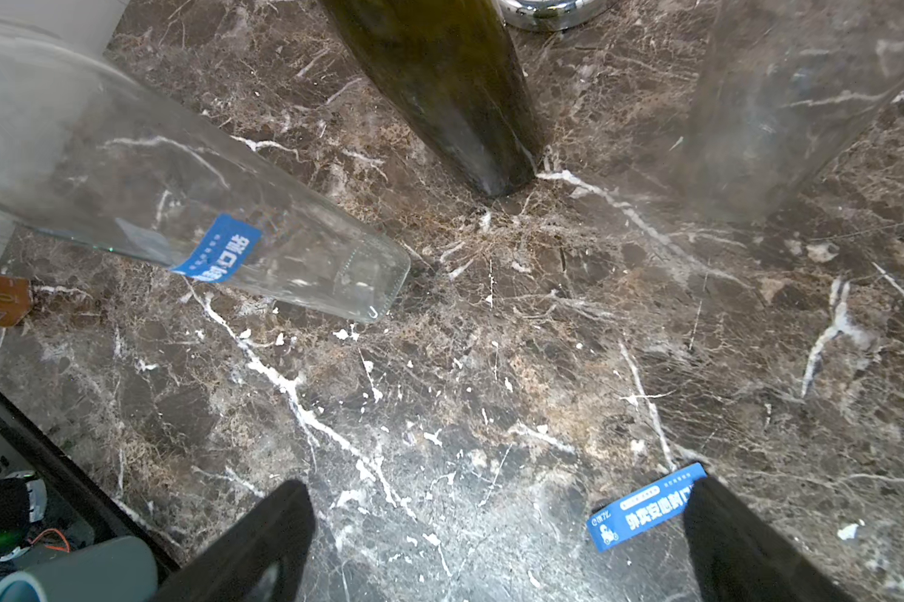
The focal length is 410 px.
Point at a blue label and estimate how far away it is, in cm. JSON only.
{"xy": [231, 236], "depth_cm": 17.6}
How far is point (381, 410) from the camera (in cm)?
31.4
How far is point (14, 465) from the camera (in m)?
0.40
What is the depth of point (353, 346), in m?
0.33
